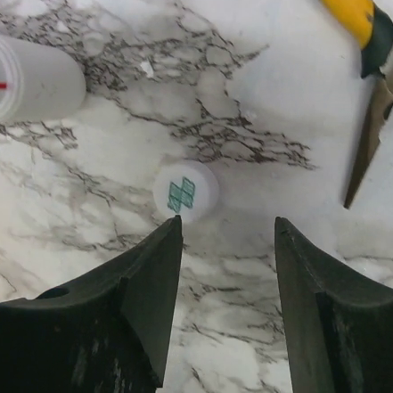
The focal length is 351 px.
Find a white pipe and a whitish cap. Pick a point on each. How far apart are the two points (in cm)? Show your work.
White pipe: at (15, 77), depth ≈ 12.6 cm
Whitish cap: at (185, 191), depth ≈ 16.4 cm
Offset in the image plane ≈ 7.1 cm
Depth offset = 16.4 - 12.6 = 3.8 cm
Straight-line distance = √(offset in the image plane² + depth offset²) = √(7.1² + 3.8²) = 8.1 cm
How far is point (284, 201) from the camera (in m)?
0.17
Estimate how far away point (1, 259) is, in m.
0.21
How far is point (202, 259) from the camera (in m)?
0.18
